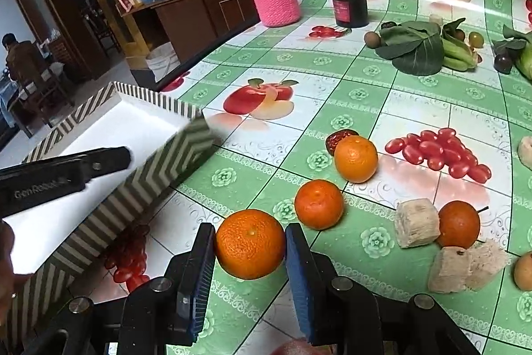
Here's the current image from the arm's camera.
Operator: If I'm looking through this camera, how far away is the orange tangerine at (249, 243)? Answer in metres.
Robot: Depth: 0.107 m.
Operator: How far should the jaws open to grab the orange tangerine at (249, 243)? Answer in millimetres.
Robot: Around 29 mm across.
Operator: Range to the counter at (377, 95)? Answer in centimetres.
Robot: Approximately 25.5 cm.
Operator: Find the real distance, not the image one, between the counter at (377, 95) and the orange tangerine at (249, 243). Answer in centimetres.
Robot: Roughly 22.4 cm in a straight line.
